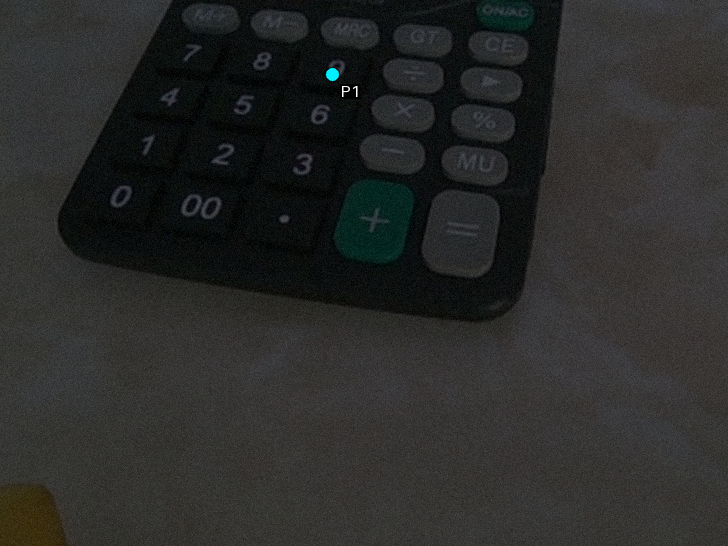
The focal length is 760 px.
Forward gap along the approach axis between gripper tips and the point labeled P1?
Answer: 140 mm more.
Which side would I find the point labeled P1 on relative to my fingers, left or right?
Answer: Left for the point labeled P1.
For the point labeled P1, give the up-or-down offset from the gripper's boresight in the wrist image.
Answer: Offset is 24 mm up.
